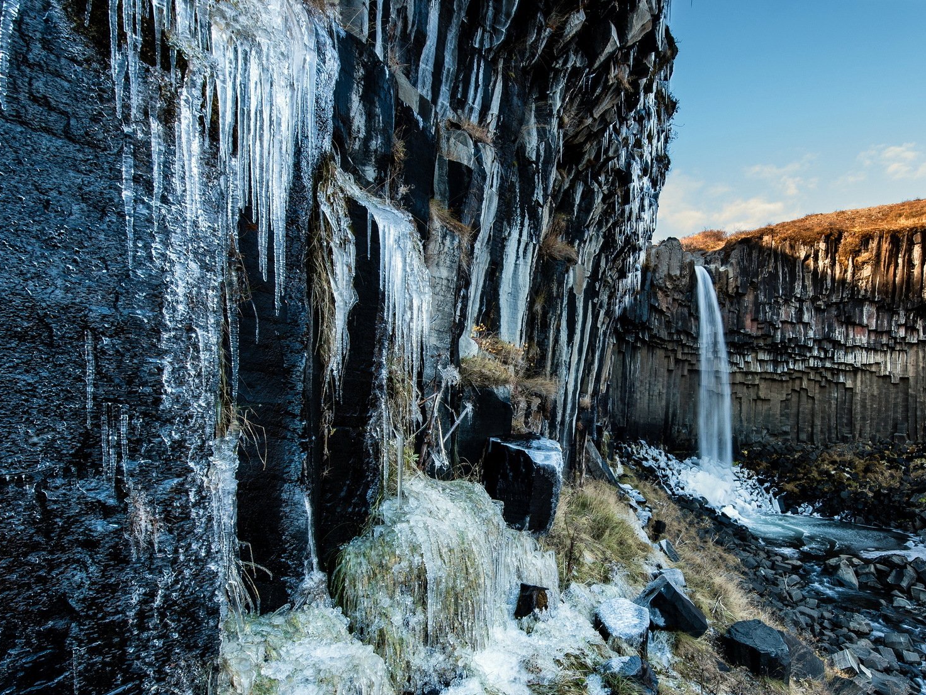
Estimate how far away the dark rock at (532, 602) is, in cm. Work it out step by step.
Edges: (521, 583), (521, 618)
Real size ≈ 29.8 cm
Apparent size = 618 − 583 = 35 px
Focal length ≈ 540 px
Depth = focal length × real size ÷ apparent size = 540 × 29.8 ÷ 35 = 459.8 cm
